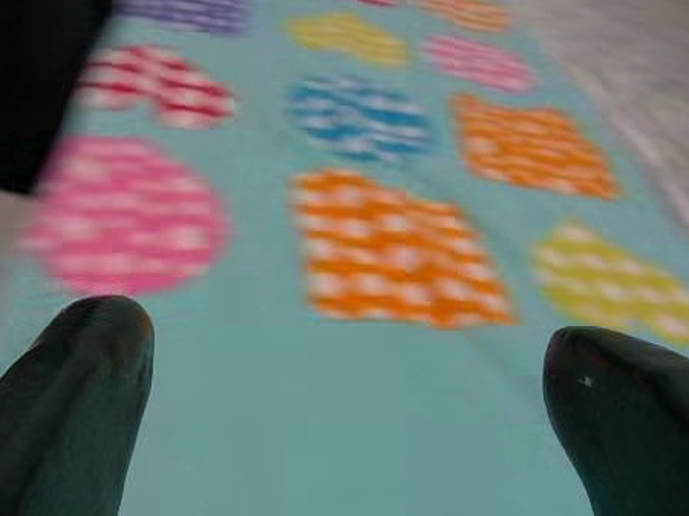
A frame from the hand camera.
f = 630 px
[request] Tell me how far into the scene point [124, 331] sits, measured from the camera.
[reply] 3.4 in
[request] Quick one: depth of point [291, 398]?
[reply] 11.5 in
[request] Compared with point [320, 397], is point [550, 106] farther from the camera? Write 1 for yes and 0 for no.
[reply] 1
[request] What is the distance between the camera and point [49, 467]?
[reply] 2.4 in
